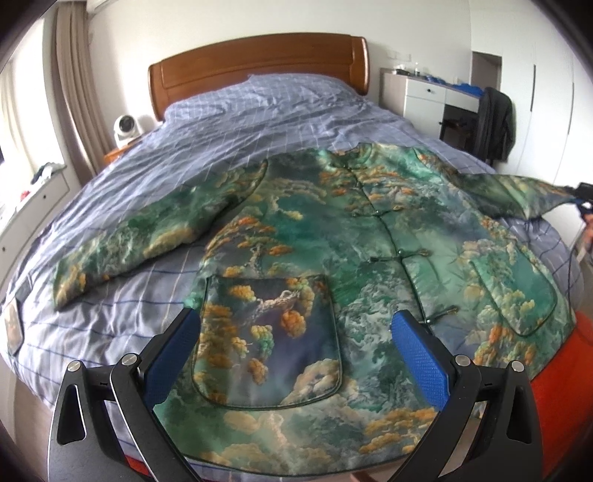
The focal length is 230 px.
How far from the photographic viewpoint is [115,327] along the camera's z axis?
8.79 inches

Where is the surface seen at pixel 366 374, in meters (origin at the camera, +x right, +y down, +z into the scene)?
(0.061, 0.110, 0.168)

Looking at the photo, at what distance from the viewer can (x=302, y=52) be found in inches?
52.59

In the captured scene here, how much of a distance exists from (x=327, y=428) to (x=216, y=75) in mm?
2034

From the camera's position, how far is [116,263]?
0.283 metres

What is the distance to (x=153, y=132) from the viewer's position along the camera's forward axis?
1.226 meters

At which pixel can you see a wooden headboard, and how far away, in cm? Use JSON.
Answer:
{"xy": [259, 62], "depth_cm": 135.0}

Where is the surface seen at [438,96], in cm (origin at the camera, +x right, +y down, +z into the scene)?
(120.9, -126.7, 133.9)

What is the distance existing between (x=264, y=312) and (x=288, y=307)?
1.01 inches

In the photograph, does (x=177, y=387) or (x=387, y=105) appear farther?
(x=387, y=105)

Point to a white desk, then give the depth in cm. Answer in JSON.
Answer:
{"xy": [430, 95], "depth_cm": 134.2}

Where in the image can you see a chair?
(496, 126)

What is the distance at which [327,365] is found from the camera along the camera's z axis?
0.586 ft

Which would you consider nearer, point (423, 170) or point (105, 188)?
point (423, 170)

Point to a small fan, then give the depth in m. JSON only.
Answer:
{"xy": [126, 126], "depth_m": 1.443}

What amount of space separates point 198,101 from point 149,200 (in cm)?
128.3

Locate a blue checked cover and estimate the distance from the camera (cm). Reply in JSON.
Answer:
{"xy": [259, 122], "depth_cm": 91.2}

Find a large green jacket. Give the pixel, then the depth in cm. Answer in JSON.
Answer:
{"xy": [333, 259], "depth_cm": 27.3}

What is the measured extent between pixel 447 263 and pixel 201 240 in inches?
14.13

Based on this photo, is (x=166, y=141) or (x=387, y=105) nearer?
(x=166, y=141)

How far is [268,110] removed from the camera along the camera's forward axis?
112.1 centimetres

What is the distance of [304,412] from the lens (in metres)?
0.148

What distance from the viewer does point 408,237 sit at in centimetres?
29.5
